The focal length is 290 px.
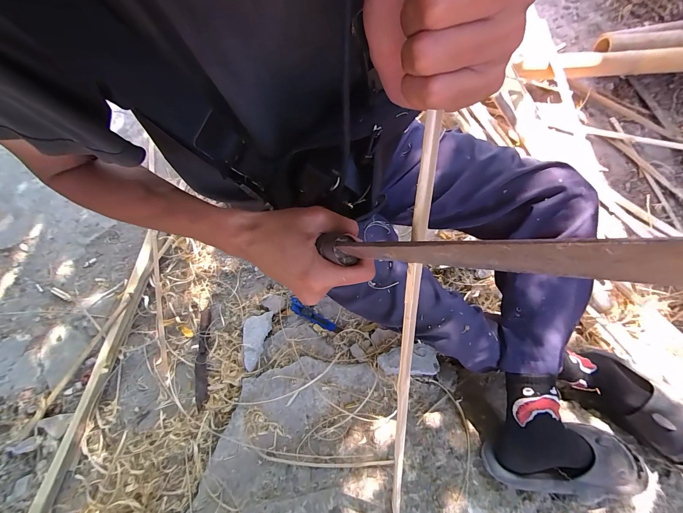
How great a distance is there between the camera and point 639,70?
1.048 m

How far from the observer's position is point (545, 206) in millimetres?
495

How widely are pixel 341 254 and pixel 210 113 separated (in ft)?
0.541

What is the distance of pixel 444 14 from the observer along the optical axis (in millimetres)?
125

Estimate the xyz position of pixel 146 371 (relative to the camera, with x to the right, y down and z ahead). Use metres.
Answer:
(-0.520, 0.305, 0.780)

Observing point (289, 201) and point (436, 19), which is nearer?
point (436, 19)

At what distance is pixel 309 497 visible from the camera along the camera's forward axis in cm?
60.2

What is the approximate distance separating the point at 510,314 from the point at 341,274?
1.523 feet

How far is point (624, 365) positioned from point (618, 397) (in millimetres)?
87

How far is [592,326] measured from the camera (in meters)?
0.784

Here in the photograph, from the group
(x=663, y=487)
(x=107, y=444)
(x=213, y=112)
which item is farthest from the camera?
(x=107, y=444)

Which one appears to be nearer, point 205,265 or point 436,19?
point 436,19

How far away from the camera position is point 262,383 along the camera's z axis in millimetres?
693

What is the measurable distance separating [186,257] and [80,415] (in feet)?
1.529

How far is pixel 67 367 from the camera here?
78.4 centimetres

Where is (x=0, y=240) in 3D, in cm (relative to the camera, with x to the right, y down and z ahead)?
(-108.7, -5.1, 93.5)

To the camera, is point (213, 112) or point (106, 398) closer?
point (213, 112)

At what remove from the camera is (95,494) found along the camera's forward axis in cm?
67.6

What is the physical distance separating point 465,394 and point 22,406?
1152 mm

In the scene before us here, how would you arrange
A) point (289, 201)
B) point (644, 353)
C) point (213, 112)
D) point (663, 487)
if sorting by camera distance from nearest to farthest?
point (213, 112)
point (289, 201)
point (663, 487)
point (644, 353)

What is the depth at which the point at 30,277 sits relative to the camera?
0.883m

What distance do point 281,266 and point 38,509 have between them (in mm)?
975

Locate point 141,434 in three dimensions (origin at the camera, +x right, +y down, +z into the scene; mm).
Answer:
(-495, 439, 724)
